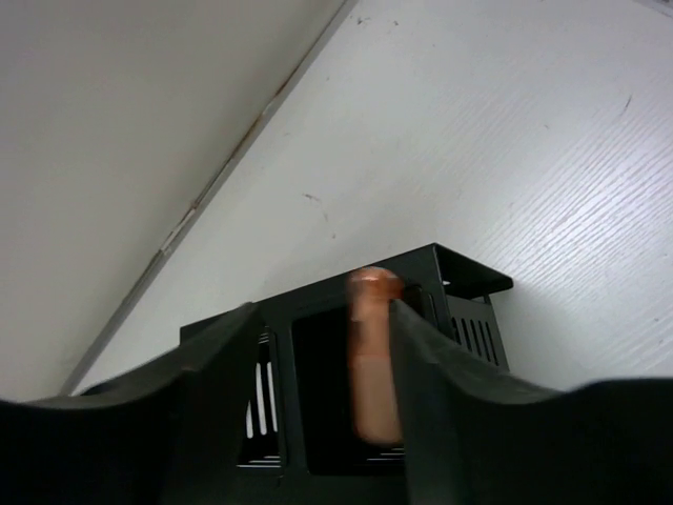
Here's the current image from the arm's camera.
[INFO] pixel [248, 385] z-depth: 0.122 metres.
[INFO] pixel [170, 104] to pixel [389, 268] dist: 0.355 metres.
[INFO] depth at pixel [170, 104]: 0.434 metres.
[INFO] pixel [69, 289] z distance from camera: 0.544 metres.
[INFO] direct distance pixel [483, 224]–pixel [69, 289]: 0.524 metres.
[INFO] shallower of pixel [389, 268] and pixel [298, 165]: Pixel [389, 268].
